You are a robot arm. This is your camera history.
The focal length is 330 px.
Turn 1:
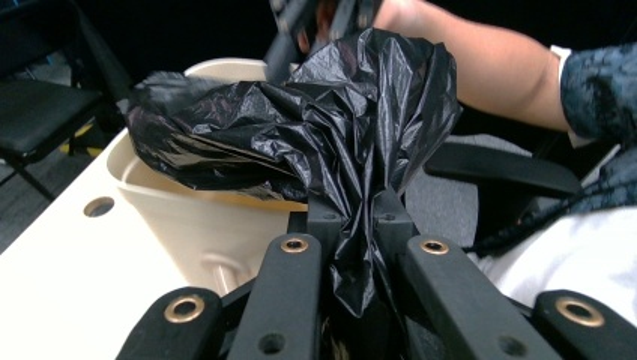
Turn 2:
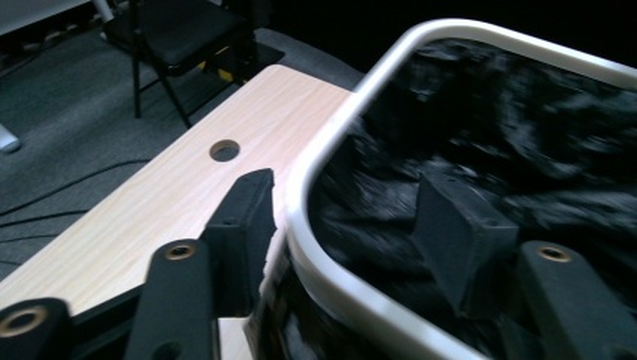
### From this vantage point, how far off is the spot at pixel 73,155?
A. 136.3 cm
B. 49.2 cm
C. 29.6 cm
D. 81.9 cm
A

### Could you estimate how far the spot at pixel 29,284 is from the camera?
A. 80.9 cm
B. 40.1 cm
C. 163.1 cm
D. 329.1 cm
B

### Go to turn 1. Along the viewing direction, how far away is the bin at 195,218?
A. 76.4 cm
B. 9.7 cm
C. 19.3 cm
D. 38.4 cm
C

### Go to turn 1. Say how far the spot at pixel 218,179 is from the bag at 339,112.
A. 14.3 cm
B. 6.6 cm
B

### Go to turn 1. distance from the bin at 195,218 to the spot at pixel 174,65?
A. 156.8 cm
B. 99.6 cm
A

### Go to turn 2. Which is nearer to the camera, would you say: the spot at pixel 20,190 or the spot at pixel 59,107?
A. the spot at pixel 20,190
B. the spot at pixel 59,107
A

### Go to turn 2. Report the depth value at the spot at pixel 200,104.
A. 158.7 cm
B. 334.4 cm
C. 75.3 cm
A

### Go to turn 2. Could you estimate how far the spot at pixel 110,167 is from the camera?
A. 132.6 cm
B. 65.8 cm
A

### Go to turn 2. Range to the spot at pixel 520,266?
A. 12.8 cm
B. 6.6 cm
B

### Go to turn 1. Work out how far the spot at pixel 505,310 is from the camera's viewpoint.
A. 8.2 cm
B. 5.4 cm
B

